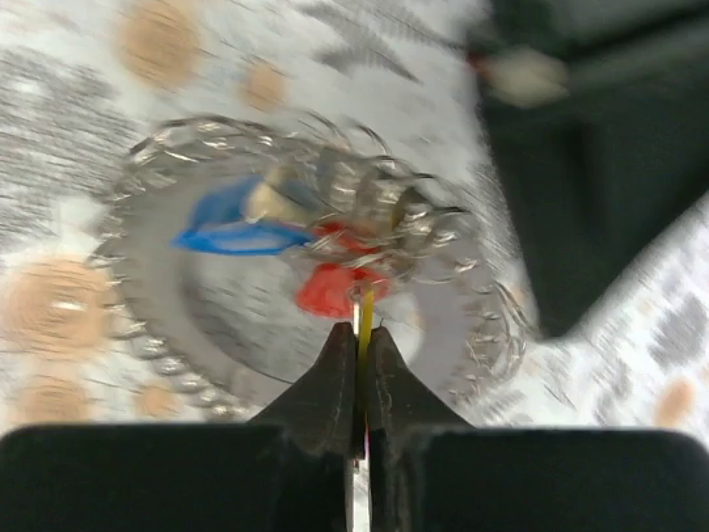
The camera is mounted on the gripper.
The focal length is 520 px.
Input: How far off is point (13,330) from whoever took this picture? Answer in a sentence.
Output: The camera sees point (13,330) at a depth of 19.1 cm.
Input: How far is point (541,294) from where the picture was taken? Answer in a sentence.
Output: The estimated depth of point (541,294) from the camera is 14.5 cm.
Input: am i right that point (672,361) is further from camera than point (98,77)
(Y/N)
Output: Y.
